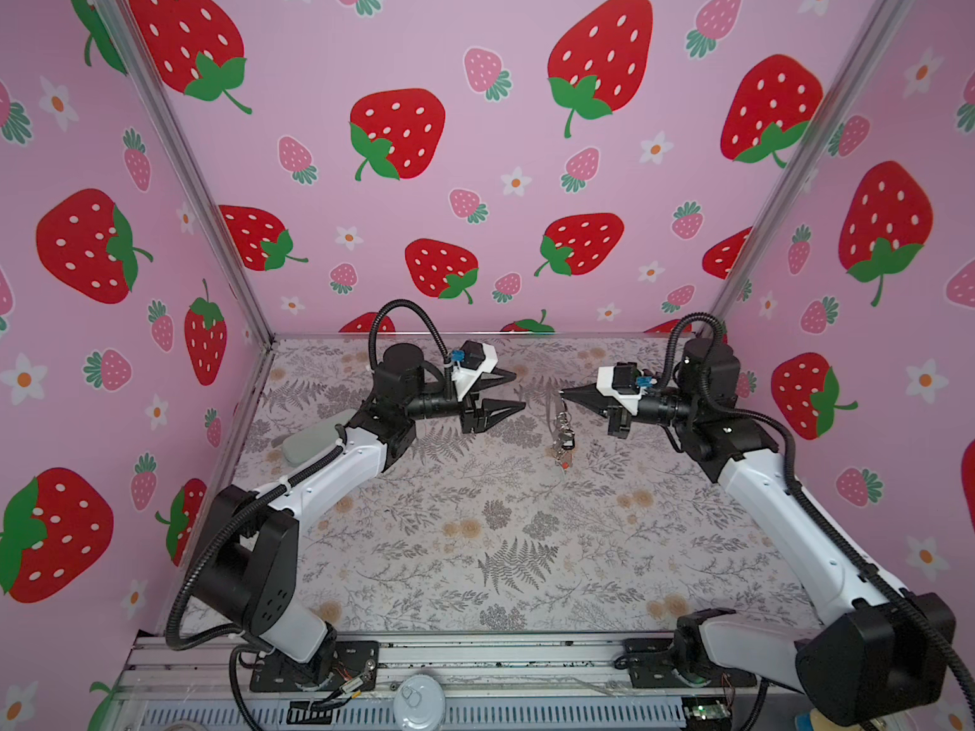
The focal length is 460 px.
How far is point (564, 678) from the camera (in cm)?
74.5
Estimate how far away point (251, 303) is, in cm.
116.5
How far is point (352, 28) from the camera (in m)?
0.753
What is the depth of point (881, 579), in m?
0.420
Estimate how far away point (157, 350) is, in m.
0.847
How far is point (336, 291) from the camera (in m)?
1.174
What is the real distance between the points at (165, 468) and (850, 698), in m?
0.992
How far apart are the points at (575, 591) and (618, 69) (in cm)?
92.4
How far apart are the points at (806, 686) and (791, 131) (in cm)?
92.7
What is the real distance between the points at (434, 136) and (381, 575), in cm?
84.0
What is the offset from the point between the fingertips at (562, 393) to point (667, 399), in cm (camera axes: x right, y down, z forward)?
12.9, 0.7, -6.6
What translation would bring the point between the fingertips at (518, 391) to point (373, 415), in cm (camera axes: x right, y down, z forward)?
-21.8, 3.2, -7.7
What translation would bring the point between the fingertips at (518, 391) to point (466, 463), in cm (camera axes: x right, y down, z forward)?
-8.1, 16.2, 26.1
